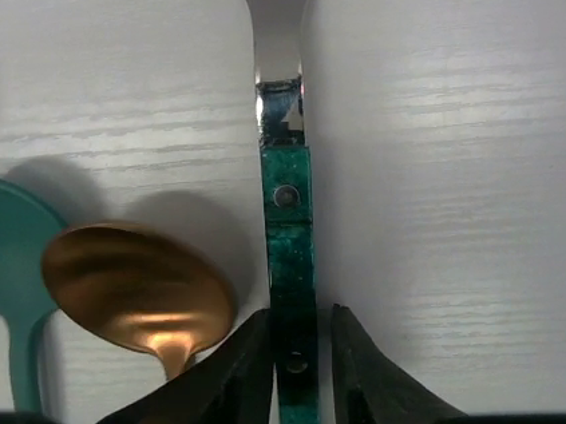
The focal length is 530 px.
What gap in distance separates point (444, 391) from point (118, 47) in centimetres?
12.9

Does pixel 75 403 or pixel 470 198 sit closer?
pixel 470 198

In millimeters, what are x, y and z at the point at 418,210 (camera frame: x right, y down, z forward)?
(35, 0, 137)

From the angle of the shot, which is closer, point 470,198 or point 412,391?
point 412,391

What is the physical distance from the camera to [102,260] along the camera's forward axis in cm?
12.9

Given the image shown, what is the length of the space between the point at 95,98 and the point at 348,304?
0.085 m

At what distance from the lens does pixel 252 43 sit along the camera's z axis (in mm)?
132

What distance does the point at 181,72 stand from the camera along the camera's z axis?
136 mm

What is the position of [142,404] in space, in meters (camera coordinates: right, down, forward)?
(-0.022, 0.030, 0.082)

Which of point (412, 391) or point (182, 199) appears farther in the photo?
point (182, 199)

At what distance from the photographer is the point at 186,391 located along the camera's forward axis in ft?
0.281

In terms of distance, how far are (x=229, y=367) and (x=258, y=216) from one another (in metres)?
0.052

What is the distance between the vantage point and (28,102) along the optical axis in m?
0.141

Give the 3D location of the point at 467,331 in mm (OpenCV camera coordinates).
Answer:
(52, 34, 144)

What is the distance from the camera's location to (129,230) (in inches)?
4.95

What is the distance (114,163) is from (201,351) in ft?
0.178

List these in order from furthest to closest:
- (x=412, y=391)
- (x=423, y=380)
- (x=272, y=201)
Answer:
(x=423, y=380), (x=272, y=201), (x=412, y=391)

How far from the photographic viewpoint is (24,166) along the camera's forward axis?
14.5 centimetres

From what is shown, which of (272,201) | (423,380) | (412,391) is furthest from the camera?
(423,380)

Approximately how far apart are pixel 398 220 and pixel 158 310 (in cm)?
6.6

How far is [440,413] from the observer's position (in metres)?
0.072

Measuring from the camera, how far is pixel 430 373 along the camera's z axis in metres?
0.148

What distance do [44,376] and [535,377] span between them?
14.5 centimetres
